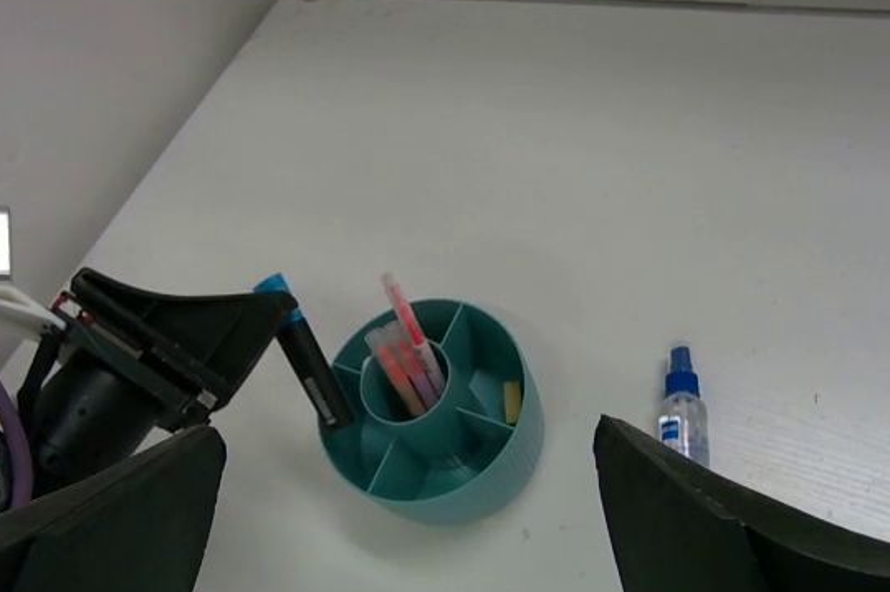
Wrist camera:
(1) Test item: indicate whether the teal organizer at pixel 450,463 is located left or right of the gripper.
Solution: Right.
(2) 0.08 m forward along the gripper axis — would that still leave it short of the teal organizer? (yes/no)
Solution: Yes.
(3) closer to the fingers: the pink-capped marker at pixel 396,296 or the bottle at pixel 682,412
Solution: The pink-capped marker.
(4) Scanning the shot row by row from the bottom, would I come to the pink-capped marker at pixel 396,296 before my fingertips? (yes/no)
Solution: No.
